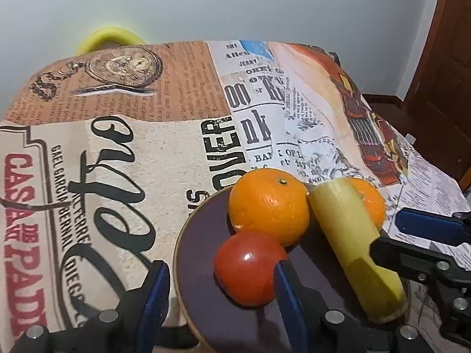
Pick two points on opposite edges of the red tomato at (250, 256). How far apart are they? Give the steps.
Real size ≈ 4.8 cm
Edge pixels: (235, 303), (259, 231)
Size in the image = √((259 − 235)² + (303 − 231)²) = 76 px
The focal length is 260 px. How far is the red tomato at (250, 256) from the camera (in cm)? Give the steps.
Depth = focal length × real size ÷ size in the image = 260 × 4.8 ÷ 76 = 16.4 cm
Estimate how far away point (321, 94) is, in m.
0.349
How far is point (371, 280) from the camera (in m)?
0.150
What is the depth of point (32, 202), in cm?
22.0
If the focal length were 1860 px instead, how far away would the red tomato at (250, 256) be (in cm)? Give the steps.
Depth = focal length × real size ÷ size in the image = 1860 × 4.8 ÷ 76 = 117.5 cm
